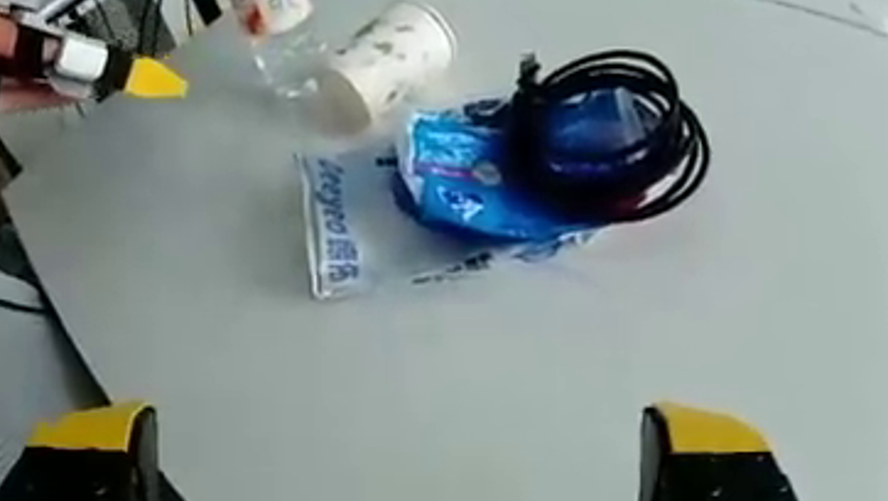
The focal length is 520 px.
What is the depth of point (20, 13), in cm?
25.1
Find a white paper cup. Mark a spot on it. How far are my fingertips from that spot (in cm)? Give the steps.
Where the fingertips would meet: pixel (427, 393), depth ≈ 12.8 cm
White paper cup: pixel (405, 47), depth ≈ 33.6 cm
Forward = object depth − fingertip depth = 33.6 − 12.8 = 20.8 cm
Right of the fingertips ≈ 0.3 cm
Down from the fingertips ≈ -14.4 cm
Distance = √(forward² + right² + down²) = √(20.8² + 0.3² + (-14.4)²) = 25.3 cm
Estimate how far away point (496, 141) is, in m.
0.276
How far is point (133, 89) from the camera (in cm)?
31.0
